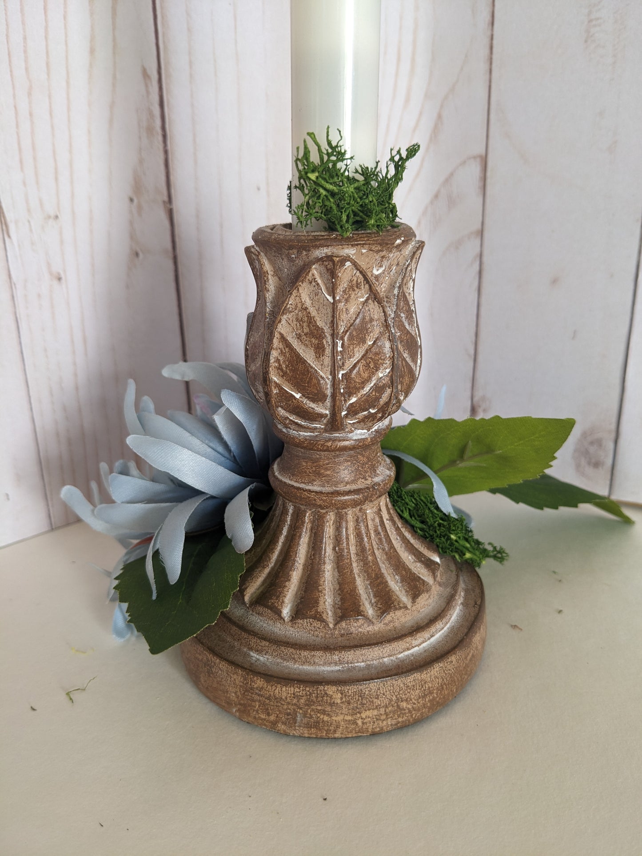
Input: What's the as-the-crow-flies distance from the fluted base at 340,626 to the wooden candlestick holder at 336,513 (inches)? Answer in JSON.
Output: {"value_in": 1.2}
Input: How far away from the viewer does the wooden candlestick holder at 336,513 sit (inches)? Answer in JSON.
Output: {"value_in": 12.3}
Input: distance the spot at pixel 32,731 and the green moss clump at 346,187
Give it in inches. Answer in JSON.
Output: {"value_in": 6.5}
